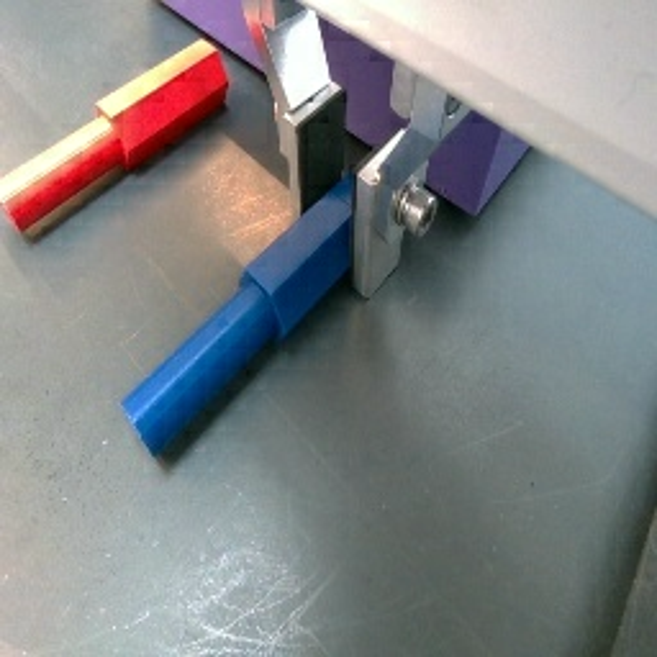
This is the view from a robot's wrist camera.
| camera-to-spot at pixel (424,612) distance | 9.9 cm |
| farther item, the spot at pixel (165,119) vs the spot at pixel (216,619) | the spot at pixel (165,119) |
| depth at the spot at pixel (42,116) | 19.0 cm |
| the spot at pixel (383,250) depth estimate | 13.8 cm |
| the spot at pixel (286,322) distance from lens | 13.3 cm |
| distance camera to the spot at pixel (601,216) | 16.4 cm |
| measured distance the spot at pixel (165,119) to the spot at pixel (601,216) | 18.6 cm |
| Distance (the spot at pixel (216,619), the spot at pixel (383,250)) | 9.6 cm |
